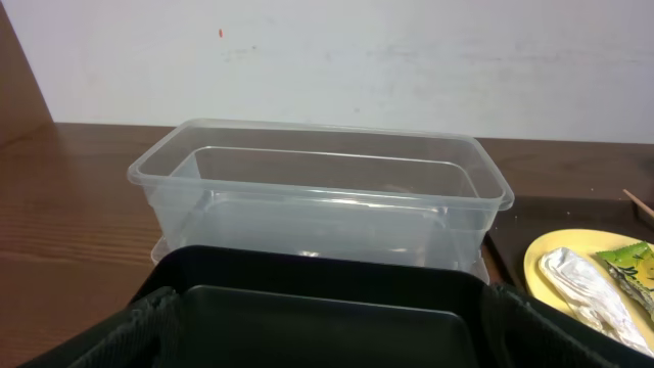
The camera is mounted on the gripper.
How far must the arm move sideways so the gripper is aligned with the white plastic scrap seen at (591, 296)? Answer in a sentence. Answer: Measured left/right from the fingertips, the white plastic scrap seen at (591, 296) sits 8.5 in right.
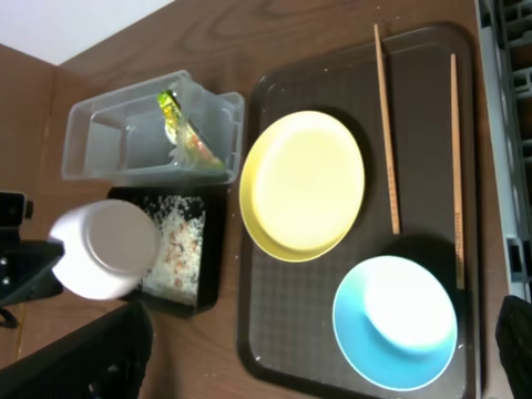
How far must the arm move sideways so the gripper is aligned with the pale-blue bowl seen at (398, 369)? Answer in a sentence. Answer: Measured left/right from the fingertips, the pale-blue bowl seen at (398, 369) sits 3.0 in right.
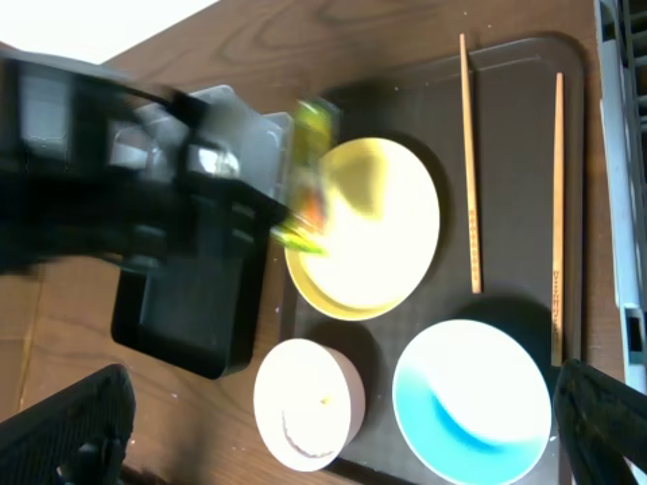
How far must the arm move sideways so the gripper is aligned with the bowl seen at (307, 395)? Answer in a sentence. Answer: Measured left/right from the fingertips, the bowl seen at (307, 395) sits 1.2 in left.
